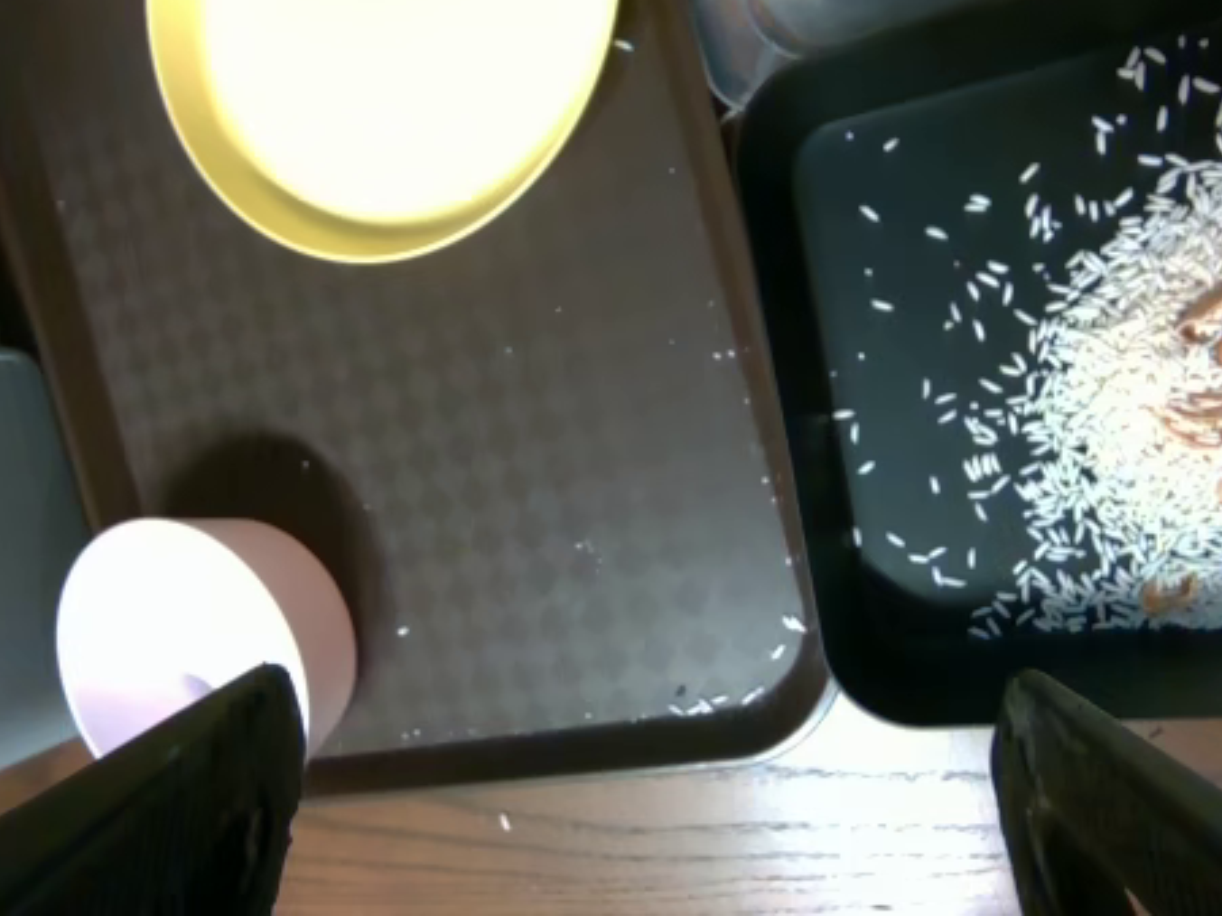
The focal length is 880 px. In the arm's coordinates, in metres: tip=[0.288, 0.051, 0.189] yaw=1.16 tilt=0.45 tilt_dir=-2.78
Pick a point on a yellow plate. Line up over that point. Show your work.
Yellow plate: at (377, 63)
Spot straight below the gripper: (835, 469)
Offset right in the picture: about -0.164 m
Offset up in the picture: about 0.137 m
Picture right, in the arm's axes = (cos(yaw), sin(yaw)) = (cos(1.16), sin(1.16)) = (0.399, 0.917)
Picture up, in the arm's axes = (-sin(yaw), cos(yaw)) = (-0.917, 0.399)
Move = offset right * picture right + offset up * picture up = -0.164 * (0.399, 0.917) + 0.137 * (-0.917, 0.399) = (-0.191, -0.096) m
Target = tip + move = (0.288, 0.051) + (-0.191, -0.096) = (0.097, -0.045) m
Distance to move = sqrt((-0.191)^2 + (-0.096)^2) = 0.214 m
Lined up to begin with (within 0.02 m)? 0.214 >= 0.02, so no
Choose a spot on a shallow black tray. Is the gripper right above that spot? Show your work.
Shallow black tray: at (984, 85)
Spot straight below the gripper: (835, 469)
Offset right in the picture: about 0.039 m
Offset up in the picture: about 0.114 m
Picture right, in the arm's axes = (cos(yaw), sin(yaw)) = (cos(1.16), sin(1.16)) = (0.399, 0.917)
Picture up, in the arm's axes = (-sin(yaw), cos(yaw)) = (-0.917, 0.399)
Move = offset right * picture right + offset up * picture up = 0.039 * (0.399, 0.917) + 0.114 * (-0.917, 0.399) = (-0.089, 0.081) m
Target = tip + move = (0.288, 0.051) + (-0.089, 0.081) = (0.199, 0.132) m
Distance to move = sqrt((-0.089)^2 + 0.081^2) = 0.120 m
Lined up (within 0.02 m)? 0.120 >= 0.02, so no
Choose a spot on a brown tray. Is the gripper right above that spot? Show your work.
Brown tray: at (486, 413)
Spot straight below the gripper: (835, 469)
Offset right in the picture: about -0.125 m
Offset up in the picture: about 0.013 m
Picture right, in the arm's axes = (cos(yaw), sin(yaw)) = (cos(1.16), sin(1.16)) = (0.399, 0.917)
Picture up, in the arm's axes = (-sin(yaw), cos(yaw)) = (-0.917, 0.399)
Move = offset right * picture right + offset up * picture up = -0.125 * (0.399, 0.917) + 0.013 * (-0.917, 0.399) = (-0.062, -0.109) m
Target = tip + move = (0.288, 0.051) + (-0.062, -0.109) = (0.226, -0.058) m
Distance to move = sqrt((-0.062)^2 + (-0.109)^2) = 0.125 m
Lined up (within 0.02 m)? 0.125 >= 0.02, so no
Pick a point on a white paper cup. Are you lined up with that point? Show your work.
White paper cup: at (201, 600)
Spot straight below the gripper: (835, 469)
Offset right in the picture: about -0.254 m
Offset up in the picture: about -0.069 m
Picture right, in the arm's axes = (cos(yaw), sin(yaw)) = (cos(1.16), sin(1.16)) = (0.399, 0.917)
Picture up, in the arm's axes = (-sin(yaw), cos(yaw)) = (-0.917, 0.399)
Move = offset right * picture right + offset up * picture up = -0.254 * (0.399, 0.917) + (-0.069) * (-0.917, 0.399) = (-0.038, -0.260) m
Target = tip + move = (0.288, 0.051) + (-0.038, -0.260) = (0.250, -0.209) m
Distance to move = sqrt((-0.038)^2 + (-0.260)^2) = 0.263 m
Lined up (within 0.02 m)? 0.263 >= 0.02, so no
